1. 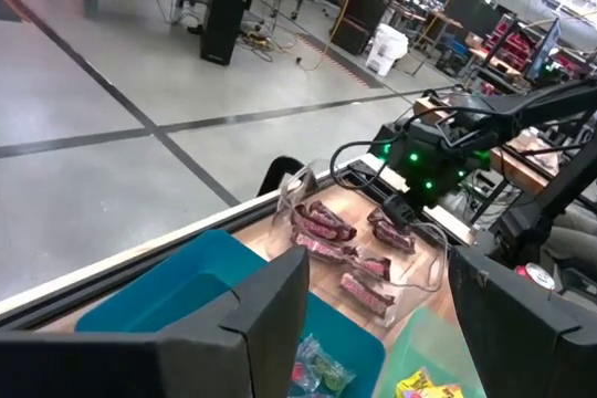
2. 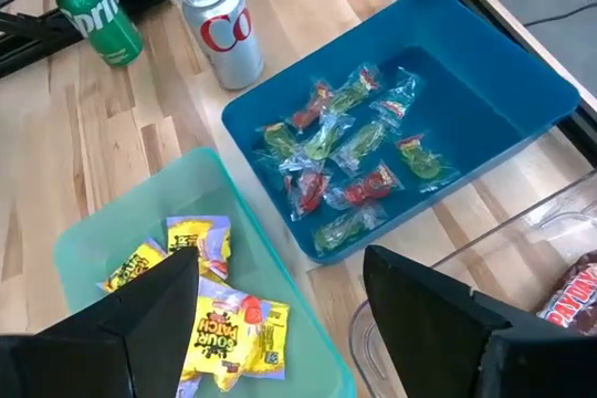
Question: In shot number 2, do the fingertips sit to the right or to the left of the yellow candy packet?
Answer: right

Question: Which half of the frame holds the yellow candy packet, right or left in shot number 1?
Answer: right

